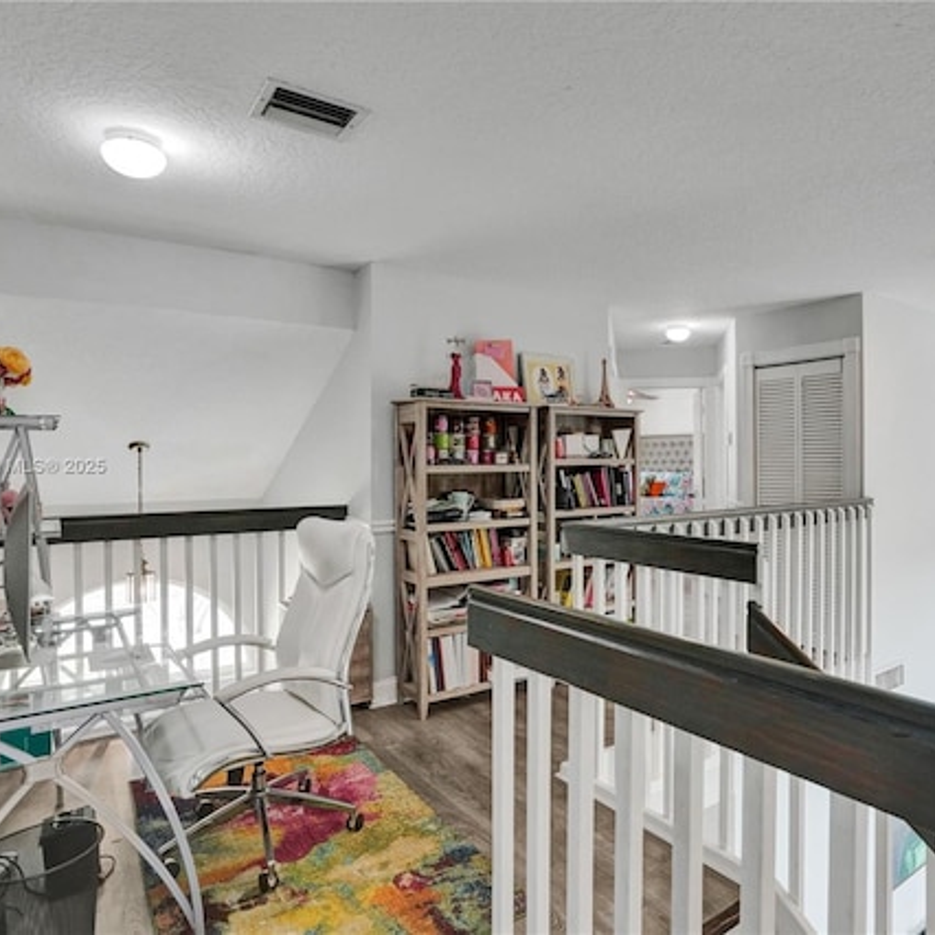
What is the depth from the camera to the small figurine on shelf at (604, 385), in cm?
447.3
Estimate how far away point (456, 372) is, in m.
3.856
